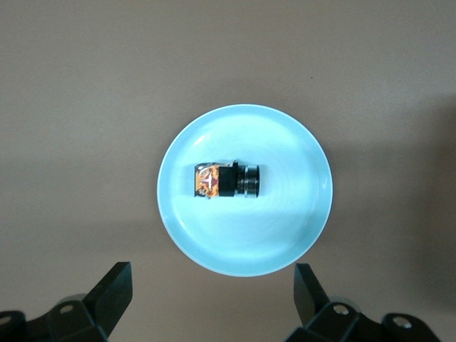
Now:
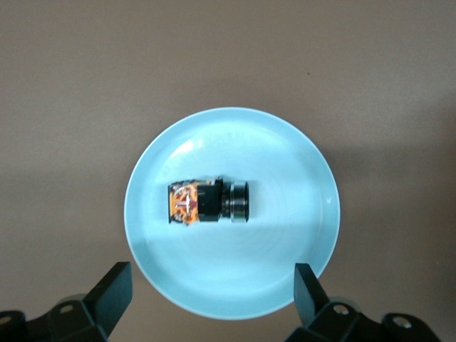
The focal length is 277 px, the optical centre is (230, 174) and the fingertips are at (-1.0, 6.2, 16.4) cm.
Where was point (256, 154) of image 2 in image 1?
[266, 143]
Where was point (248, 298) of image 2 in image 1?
[253, 261]
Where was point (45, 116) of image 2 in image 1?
[92, 106]
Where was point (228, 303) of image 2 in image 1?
[237, 263]
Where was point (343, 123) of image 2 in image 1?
[338, 120]
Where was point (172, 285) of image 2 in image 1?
[192, 246]
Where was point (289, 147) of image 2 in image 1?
[293, 138]
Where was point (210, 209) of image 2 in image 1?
[228, 186]
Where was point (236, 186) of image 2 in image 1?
[249, 168]
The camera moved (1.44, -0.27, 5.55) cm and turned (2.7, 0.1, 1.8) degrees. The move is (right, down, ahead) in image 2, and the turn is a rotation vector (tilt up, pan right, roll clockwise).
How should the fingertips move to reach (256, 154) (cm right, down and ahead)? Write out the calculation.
In image 1: (266, 143)
Lens distortion: small
Corrected for the turn = (266, 143) rotated by (-2.7, -0.1, -1.8) degrees = (265, 155)
Shift in x = 265 - 256 = 9 px, too small to triangulate
Depth ~ 24.6 cm
Right of the camera = (x - centre x) * depth / focal length = (256 - 230) * 24.6 / 277 = 2.3 cm
Down from the camera = (y - centre y) * depth / focal length = (154 - 174) * 24.6 / 277 = -1.8 cm
Offset = (right, down, depth) - fingertips = (2.3, -1.8, 24.6) - (-1.0, 6.2, 16.4) = (3.3, -8.0, 8.2) cm
Between the fingers? no
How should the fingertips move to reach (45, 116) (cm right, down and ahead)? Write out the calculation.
In image 1: (92, 106)
Lens distortion: small
Corrected for the turn = (92, 106) rotated by (-2.7, -0.1, -1.8) degrees = (91, 124)
Shift in x = 91 - 45 = 46 px
Pixels from centre = 91 - 230 = -139 px
Depth = (focal length * move right - pixels from centre * move ahead) / shift = (277 * 1.44 - (-139) * 5.55) / 46 = (398.88 - (-771.45)) / 46 = 1170.33 / 46 = 25.4 cm
Right of the camera = (x - centre x) * depth / focal length = (45 - 230) * 25.4 / 277 = -17.0 cm
Down from the camera = (y - centre y) * depth / focal length = (116 - 174) * 25.4 / 277 = -5.3 cm
Offset = (right, down, depth) - fingertips = (-17.0, -5.3, 25.4) - (-1.0, 6.2, 16.4) = (-16.0, -11.5, 9.0) cm
Between the fingers? no
